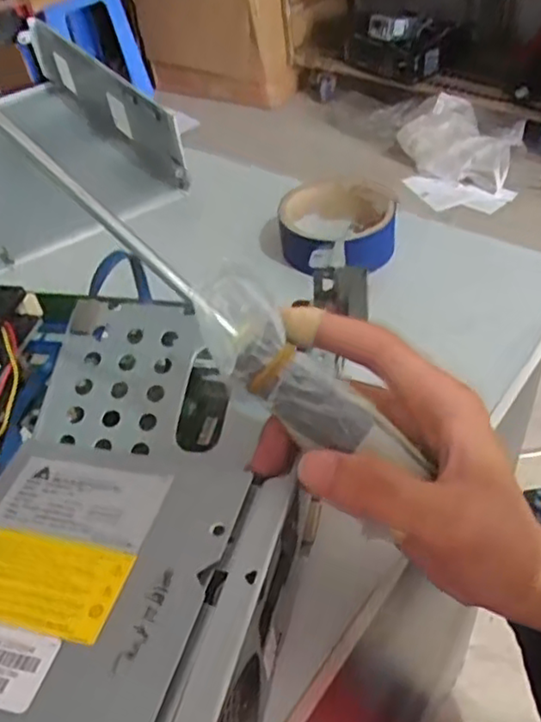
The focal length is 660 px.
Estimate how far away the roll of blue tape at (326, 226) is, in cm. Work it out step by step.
Opposite edges: (278, 228), (396, 228)
Physical size ≈ 9.0 cm
Apparent size = 396 - 278 = 118 px
Depth = focal length * physical size / apparent size = 660 * 9.0 / 118 = 50.3 cm
